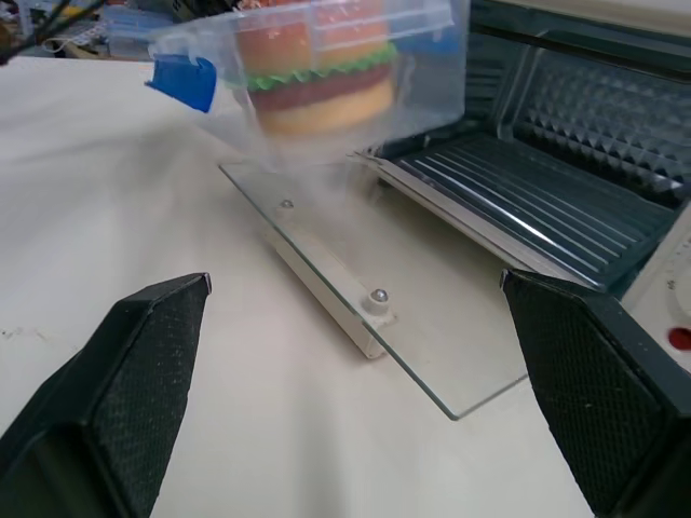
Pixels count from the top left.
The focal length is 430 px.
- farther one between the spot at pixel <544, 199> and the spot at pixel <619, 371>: spot at pixel <544, 199>
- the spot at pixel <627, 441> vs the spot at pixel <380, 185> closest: spot at pixel <627, 441>
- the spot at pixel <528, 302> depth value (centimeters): 9
